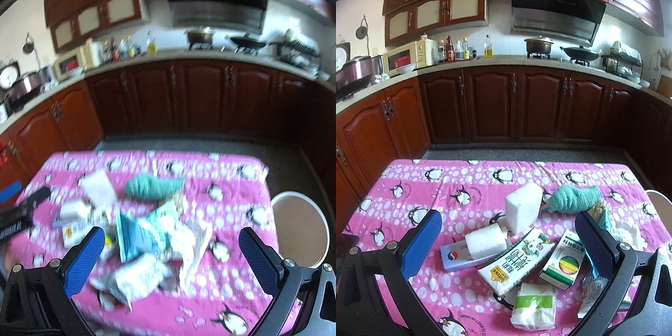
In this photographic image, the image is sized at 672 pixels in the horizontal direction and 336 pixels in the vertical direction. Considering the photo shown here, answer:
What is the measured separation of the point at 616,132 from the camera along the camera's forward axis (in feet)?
4.217

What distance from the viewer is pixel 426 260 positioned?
0.228 m

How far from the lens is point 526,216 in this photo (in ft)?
0.847

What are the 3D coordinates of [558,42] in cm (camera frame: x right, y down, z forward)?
(56.4, -131.9, 121.7)

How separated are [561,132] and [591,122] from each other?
0.311 m

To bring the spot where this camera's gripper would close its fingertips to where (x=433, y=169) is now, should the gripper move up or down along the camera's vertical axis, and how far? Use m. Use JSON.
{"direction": "up", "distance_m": 0.031}

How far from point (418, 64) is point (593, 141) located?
1811 millimetres

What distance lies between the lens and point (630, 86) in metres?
0.963

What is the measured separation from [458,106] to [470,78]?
254 mm

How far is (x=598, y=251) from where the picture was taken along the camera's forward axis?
0.071 meters

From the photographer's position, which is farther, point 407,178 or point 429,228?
point 407,178

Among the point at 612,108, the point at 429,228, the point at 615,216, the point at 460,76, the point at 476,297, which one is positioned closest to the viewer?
the point at 429,228

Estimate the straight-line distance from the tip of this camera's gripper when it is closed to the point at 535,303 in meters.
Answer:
0.155

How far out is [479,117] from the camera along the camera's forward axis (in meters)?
1.257

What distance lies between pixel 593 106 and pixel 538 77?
1.778 ft

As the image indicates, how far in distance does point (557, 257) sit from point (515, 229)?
91 mm

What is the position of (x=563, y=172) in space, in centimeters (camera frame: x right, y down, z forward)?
(16.2, 1.2, 41.4)

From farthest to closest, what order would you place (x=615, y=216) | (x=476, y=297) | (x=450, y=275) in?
(x=615, y=216) → (x=450, y=275) → (x=476, y=297)

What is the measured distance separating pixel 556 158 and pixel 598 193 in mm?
1101

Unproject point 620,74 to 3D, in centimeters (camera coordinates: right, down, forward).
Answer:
(124.6, -102.1, 115.1)

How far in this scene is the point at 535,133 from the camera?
1.347 metres

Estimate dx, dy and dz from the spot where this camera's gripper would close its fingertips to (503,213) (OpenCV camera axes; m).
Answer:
(-0.005, 0.058, 0.188)

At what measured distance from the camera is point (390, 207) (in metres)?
0.312

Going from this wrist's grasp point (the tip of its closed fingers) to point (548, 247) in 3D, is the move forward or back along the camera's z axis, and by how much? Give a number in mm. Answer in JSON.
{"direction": "forward", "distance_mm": 91}

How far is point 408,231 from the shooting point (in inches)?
3.08

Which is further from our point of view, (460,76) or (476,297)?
(460,76)

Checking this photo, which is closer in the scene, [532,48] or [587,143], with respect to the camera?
[532,48]
